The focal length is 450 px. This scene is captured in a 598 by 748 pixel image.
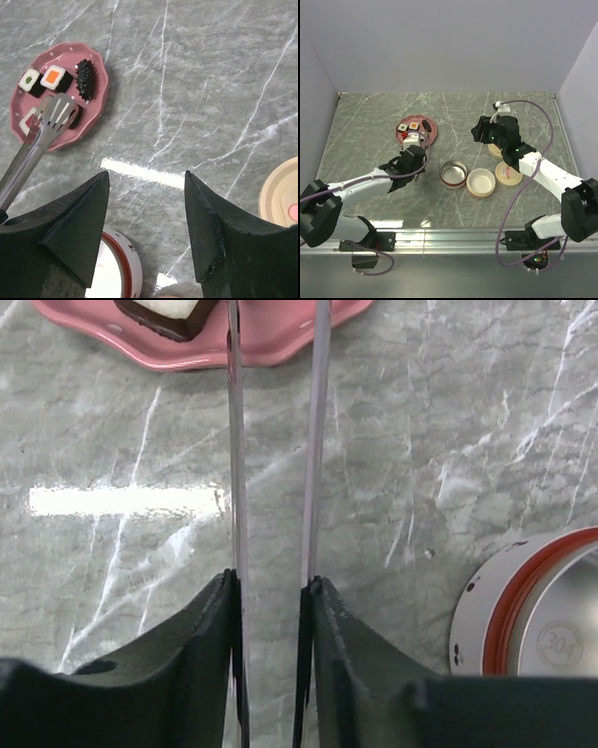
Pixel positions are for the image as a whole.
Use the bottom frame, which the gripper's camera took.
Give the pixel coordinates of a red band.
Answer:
(514, 605)

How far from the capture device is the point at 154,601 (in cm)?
20.6

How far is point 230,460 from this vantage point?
21.3cm

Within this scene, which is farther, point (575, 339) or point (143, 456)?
point (575, 339)

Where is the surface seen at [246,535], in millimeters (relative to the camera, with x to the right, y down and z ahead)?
(-25, 5, 212)

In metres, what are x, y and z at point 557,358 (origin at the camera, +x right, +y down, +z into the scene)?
(0.136, -0.088, 0.237)

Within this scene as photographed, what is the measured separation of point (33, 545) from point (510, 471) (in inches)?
9.21

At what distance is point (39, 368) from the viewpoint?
20.6cm

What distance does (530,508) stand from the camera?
0.231 meters

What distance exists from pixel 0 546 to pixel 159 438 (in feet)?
0.284

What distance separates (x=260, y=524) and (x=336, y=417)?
6.4 cm

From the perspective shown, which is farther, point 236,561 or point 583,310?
point 583,310

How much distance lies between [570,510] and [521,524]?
28 millimetres

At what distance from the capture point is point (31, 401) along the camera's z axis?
0.671 ft

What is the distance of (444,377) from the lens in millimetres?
229

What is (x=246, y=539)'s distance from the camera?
212mm

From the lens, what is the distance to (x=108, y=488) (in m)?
0.206
